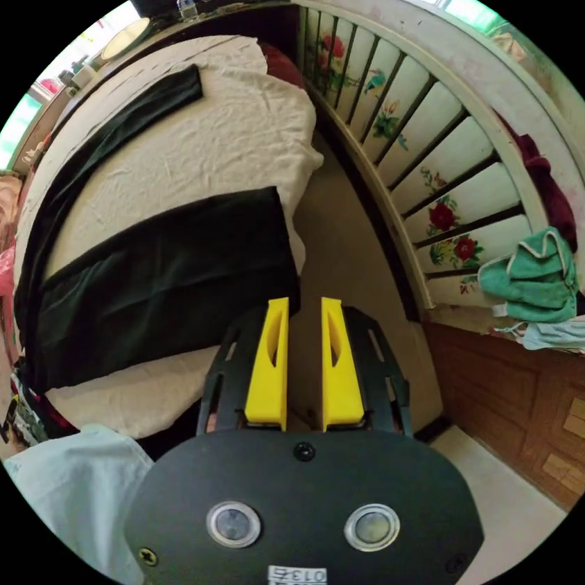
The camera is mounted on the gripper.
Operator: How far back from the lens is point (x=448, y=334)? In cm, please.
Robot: around 82 centimetres
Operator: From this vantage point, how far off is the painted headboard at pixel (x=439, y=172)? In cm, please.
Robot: around 41 centimetres
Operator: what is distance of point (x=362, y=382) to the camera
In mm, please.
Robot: around 67 millimetres
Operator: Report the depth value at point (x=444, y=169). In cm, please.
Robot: around 39 centimetres
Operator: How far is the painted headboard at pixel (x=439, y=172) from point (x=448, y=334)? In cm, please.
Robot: around 82 centimetres
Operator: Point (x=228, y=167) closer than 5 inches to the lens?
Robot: no
